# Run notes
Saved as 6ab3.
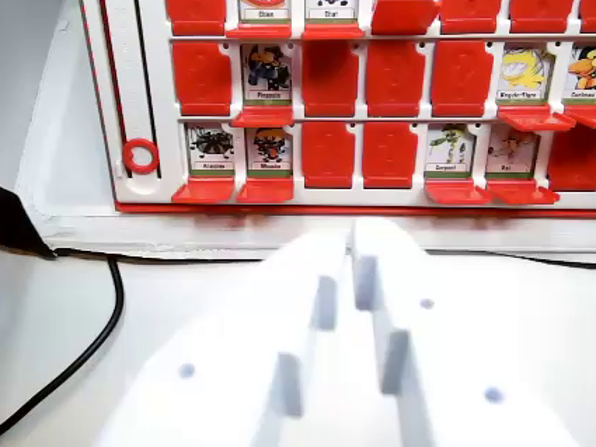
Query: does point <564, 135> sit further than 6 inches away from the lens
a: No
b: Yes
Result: b
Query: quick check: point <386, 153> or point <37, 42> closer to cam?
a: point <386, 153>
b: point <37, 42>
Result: a
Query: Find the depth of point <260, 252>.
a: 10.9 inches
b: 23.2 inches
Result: a
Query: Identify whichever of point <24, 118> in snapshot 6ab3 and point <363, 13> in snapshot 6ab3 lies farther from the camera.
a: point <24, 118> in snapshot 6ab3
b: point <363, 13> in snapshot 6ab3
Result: a
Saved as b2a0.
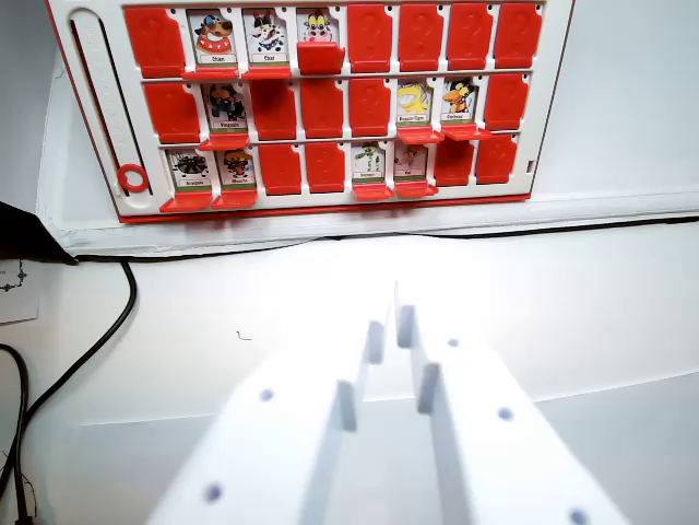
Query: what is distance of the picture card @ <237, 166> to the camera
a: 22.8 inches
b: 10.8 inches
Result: b
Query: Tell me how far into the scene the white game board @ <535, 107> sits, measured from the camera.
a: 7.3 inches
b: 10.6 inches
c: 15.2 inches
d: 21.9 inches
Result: b
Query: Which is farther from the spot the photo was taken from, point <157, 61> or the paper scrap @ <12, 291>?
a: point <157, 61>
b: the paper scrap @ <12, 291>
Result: b
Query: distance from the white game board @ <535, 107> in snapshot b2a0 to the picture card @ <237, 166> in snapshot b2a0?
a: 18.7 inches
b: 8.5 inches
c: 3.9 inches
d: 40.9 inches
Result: b
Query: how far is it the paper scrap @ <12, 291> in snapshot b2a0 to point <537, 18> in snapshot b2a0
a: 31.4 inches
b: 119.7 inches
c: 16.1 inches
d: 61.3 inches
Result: c
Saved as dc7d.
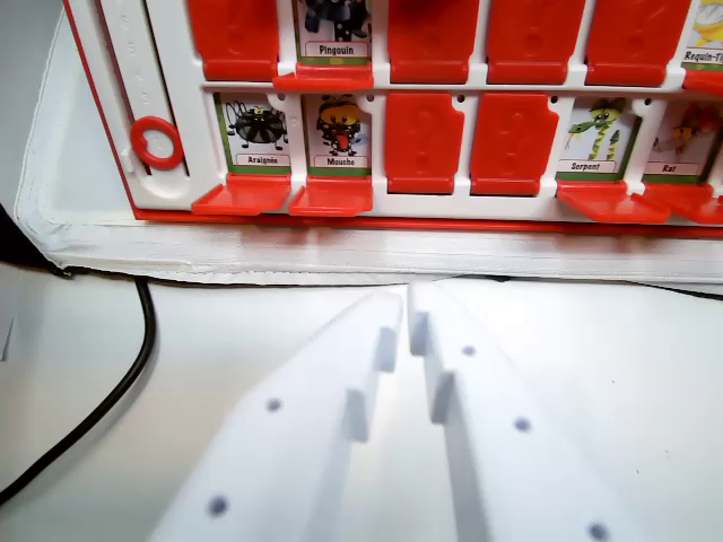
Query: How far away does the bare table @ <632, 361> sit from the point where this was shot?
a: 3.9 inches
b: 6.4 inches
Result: b
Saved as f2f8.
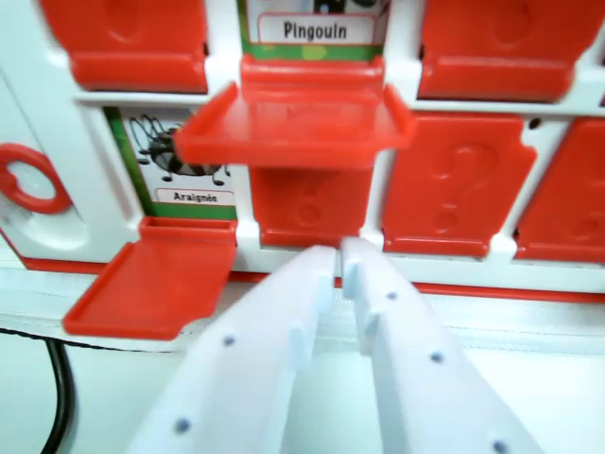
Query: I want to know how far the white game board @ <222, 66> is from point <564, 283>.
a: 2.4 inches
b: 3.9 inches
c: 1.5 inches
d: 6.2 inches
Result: b
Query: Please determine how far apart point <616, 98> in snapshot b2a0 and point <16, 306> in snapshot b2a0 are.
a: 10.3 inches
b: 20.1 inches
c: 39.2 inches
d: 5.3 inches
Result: b
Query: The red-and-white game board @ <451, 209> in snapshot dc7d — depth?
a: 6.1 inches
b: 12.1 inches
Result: a
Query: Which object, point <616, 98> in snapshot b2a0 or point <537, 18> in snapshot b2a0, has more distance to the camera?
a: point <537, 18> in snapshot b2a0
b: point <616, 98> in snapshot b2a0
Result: b
